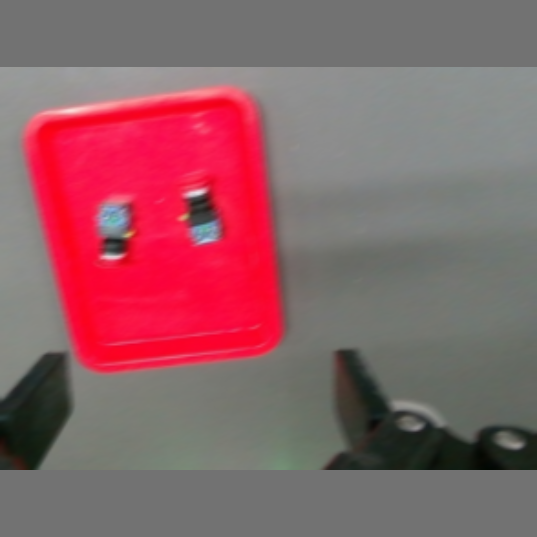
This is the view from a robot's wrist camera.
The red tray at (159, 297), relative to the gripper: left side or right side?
left
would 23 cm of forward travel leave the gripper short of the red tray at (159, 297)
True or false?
true
